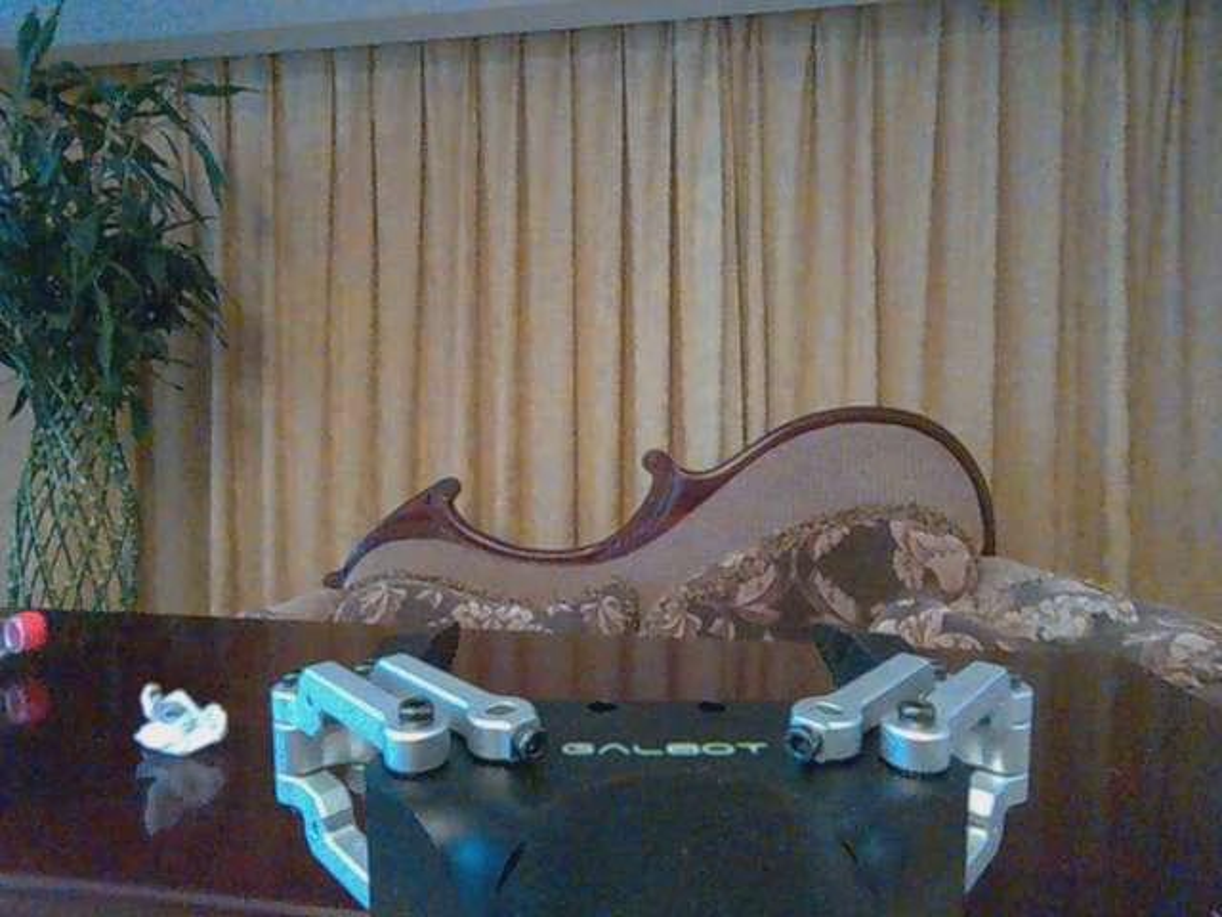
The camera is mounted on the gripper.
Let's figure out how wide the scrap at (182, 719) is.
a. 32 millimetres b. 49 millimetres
b
